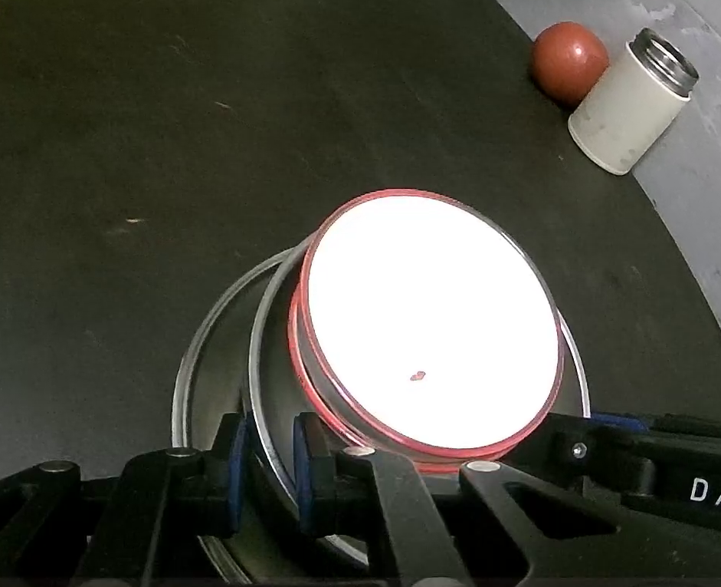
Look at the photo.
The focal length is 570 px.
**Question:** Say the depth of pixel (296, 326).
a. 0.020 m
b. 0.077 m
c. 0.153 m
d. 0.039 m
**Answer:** c

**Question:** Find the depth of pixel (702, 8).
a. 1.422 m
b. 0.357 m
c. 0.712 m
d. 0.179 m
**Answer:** b

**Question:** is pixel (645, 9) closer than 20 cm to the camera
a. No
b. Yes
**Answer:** a

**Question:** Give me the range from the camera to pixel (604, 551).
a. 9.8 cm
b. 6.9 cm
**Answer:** b

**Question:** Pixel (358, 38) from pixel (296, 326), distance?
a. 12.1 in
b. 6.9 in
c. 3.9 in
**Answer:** a

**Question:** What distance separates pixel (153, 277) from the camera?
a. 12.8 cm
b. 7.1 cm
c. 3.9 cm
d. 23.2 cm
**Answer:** d

